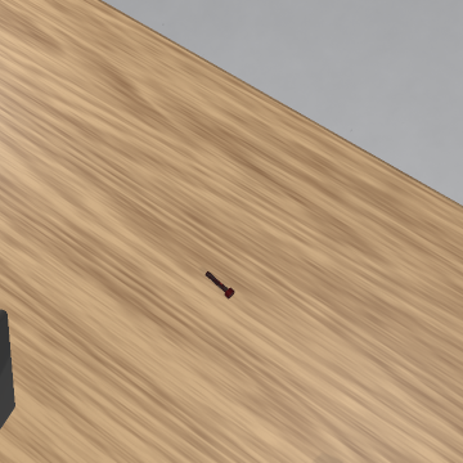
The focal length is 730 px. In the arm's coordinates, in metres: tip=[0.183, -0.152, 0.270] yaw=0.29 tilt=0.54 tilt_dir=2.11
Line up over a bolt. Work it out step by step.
Bolt: at (220, 286)
Spot straight below the gripper: (334, 403)
Offset right in the image ≈ -0.060 m
Offset up in the image ≈ 0.061 m
Image right, in the arm's axes = (cos(yaw), sin(yaw)) = (cos(0.29), sin(0.29)) = (0.958, 0.286)
Image up, in the arm's axes = (-sin(yaw), cos(yaw)) = (-0.286, 0.958)
Move = offset right × image right + offset up × image up = -0.060 × (0.958, 0.286) + 0.061 × (-0.286, 0.958) = (-0.075, 0.041) m
Goal = tip + move = (0.183, -0.152) + (-0.075, 0.041) = (0.108, -0.111) m
Distance to move = √((-0.075)² + 0.041²) = 0.085 m
Lined up to begin with (within 0.02 m)? 0.085 ≥ 0.02, so no
